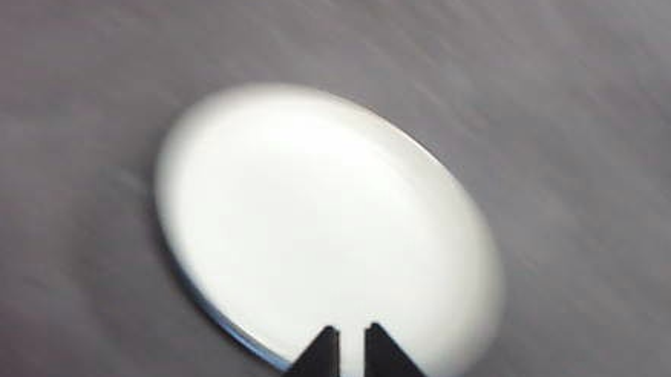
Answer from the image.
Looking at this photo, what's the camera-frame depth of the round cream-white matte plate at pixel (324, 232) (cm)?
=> Its depth is about 45.2 cm.
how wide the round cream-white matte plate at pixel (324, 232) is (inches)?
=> Looks like 9.8 in.
